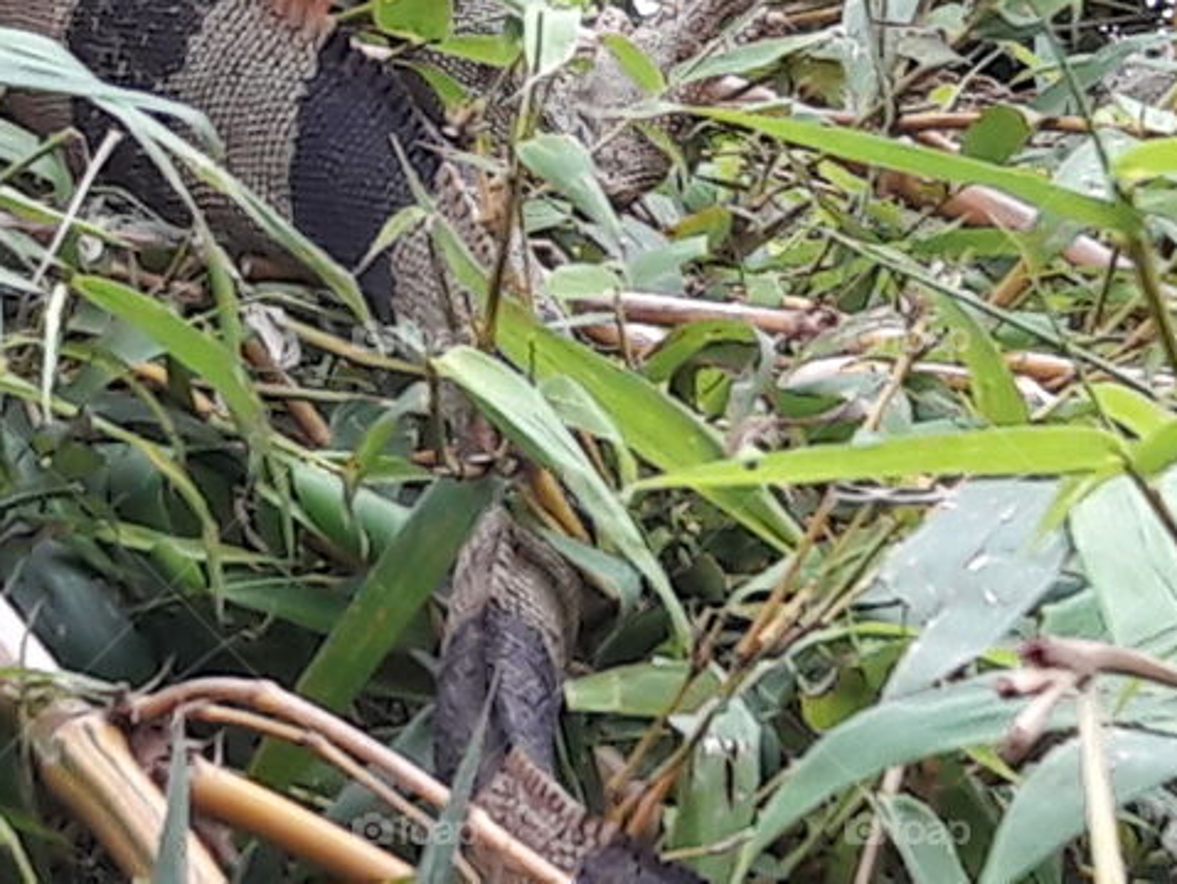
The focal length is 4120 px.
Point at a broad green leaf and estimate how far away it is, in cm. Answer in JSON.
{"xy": [914, 459], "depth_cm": 120.2}
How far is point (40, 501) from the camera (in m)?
1.401
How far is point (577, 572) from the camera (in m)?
1.379
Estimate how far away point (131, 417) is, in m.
1.447
